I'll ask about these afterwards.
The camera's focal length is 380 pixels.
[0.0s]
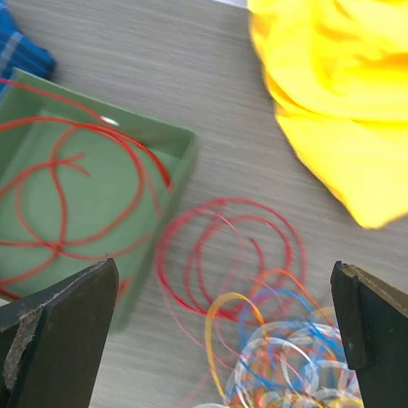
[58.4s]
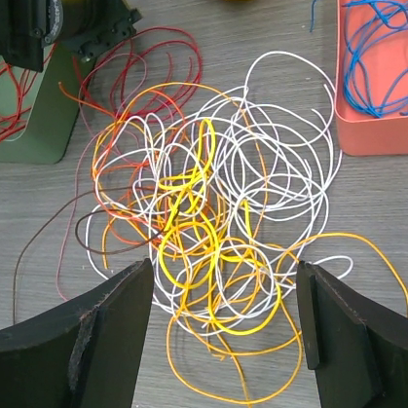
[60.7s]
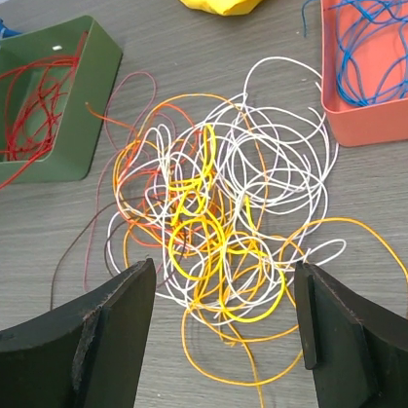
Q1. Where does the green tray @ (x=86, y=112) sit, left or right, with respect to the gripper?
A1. left

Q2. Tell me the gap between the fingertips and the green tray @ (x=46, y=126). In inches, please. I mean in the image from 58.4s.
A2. 13.4

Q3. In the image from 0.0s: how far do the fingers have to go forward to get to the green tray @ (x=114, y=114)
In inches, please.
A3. 9.2

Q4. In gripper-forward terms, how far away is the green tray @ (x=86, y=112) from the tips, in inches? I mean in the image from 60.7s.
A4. 12.8

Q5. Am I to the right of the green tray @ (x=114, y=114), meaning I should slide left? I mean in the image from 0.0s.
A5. yes

